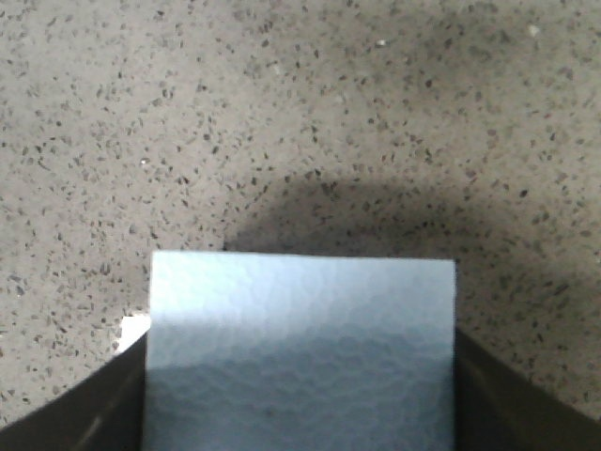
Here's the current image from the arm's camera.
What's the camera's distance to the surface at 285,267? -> 91 millimetres
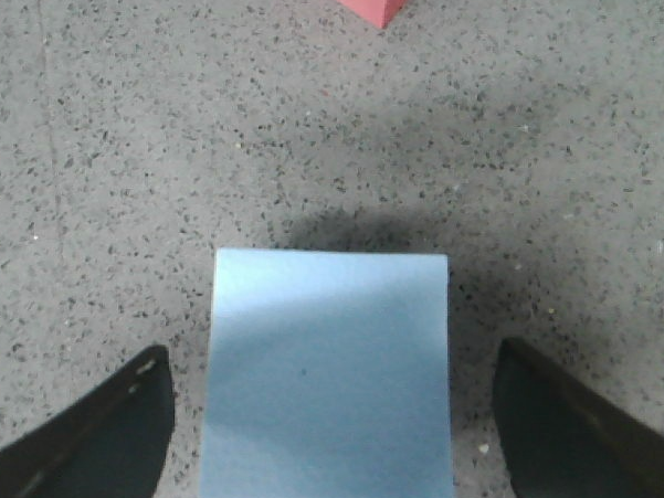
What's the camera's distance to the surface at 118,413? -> 90 millimetres
